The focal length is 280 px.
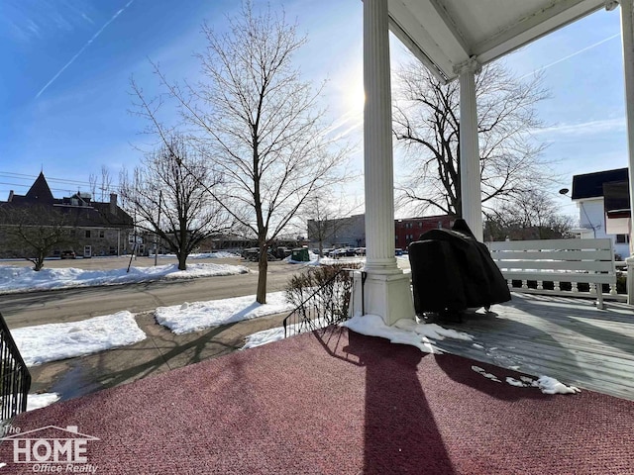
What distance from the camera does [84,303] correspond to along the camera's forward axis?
32.6 ft

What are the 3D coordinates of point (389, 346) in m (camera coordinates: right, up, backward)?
(0.82, -1.23, -3.13)

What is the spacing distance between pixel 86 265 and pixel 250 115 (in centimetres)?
2281

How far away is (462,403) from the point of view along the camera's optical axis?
1.99m

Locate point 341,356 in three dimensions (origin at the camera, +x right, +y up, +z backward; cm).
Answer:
(25, -125, -293)

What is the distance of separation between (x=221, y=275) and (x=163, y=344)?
12821 millimetres

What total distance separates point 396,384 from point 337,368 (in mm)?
587

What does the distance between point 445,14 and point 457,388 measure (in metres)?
6.28

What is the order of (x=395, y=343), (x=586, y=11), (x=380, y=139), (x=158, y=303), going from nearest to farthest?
1. (x=395, y=343)
2. (x=380, y=139)
3. (x=586, y=11)
4. (x=158, y=303)

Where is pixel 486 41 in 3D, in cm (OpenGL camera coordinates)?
(358, 414, -588)

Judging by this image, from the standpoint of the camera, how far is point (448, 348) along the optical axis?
3.04 m

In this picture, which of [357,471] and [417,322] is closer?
[357,471]

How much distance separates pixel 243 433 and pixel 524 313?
178 inches

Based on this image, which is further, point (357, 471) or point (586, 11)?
point (586, 11)

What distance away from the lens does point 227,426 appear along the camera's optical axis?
73.0 inches

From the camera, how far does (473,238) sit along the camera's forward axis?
13.3 ft

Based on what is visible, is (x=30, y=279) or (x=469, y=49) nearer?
(x=469, y=49)

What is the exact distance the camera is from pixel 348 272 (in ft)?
22.6

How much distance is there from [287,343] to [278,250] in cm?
3062

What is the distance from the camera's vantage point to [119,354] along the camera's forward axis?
17.5 feet

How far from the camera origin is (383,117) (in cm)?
395

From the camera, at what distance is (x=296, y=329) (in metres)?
6.38

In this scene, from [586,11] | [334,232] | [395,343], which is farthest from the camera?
[334,232]
